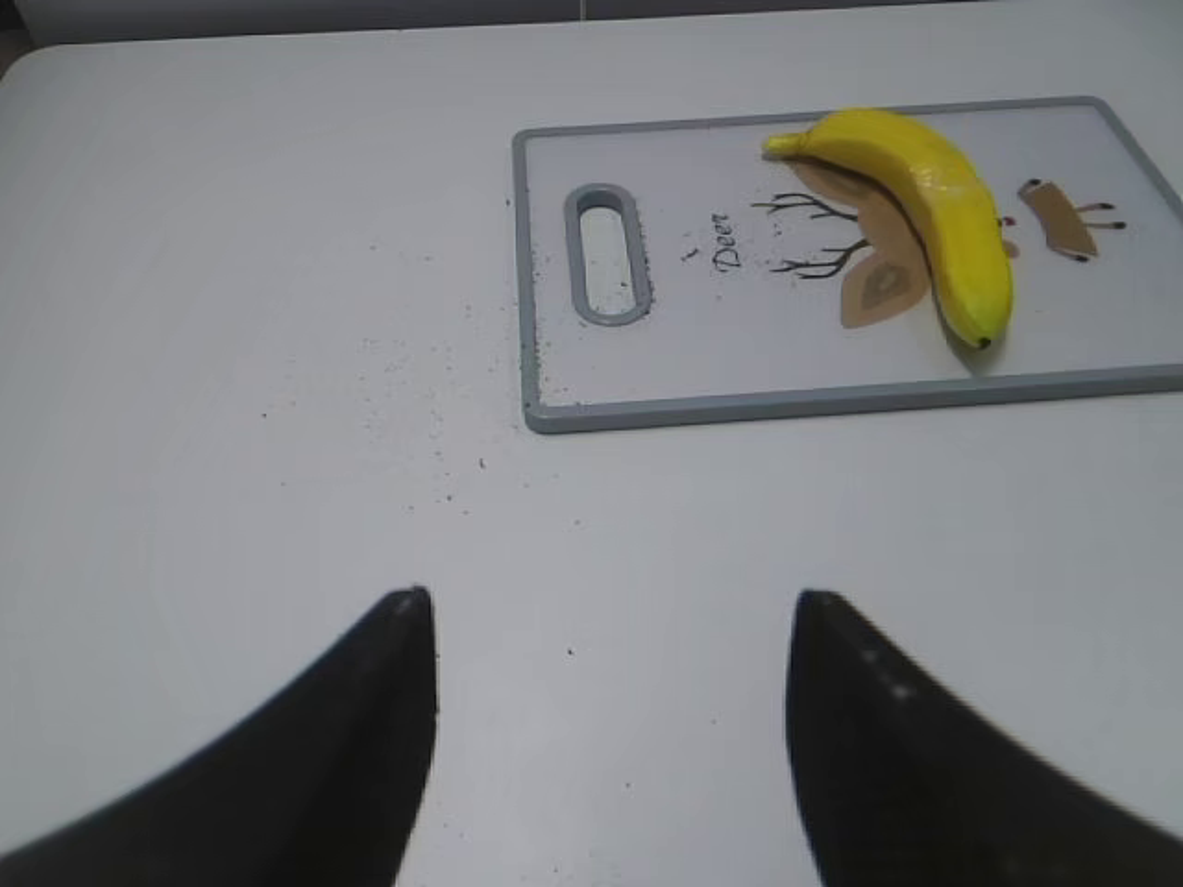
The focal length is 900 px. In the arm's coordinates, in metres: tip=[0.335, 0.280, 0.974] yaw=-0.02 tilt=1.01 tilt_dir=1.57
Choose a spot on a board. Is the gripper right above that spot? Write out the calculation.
Board: pixel (740, 353)
Going straight down, the gripper lands: below the image
Error right in the image ~ 0.061 m
Error up in the image ~ 0.249 m
Image right, in the arm's axes = (cos(yaw), sin(yaw)) = (cos(-0.02), sin(-0.02)) = (1.000, -0.020)
Image up, in the arm's axes = (-sin(yaw), cos(yaw)) = (0.020, 1.000)
Move = error right * image right + error up * image up = 0.061 * (1.000, -0.020) + 0.249 * (0.020, 1.000) = (0.066, 0.248) m
Target = tip + move = (0.335, 0.280) + (0.066, 0.248) = (0.401, 0.528) m
Length of the move = sqrt(0.066**2 + 0.248**2) = 0.257 m
Lined up (within 0.02 m)? 0.257 >= 0.02, so no
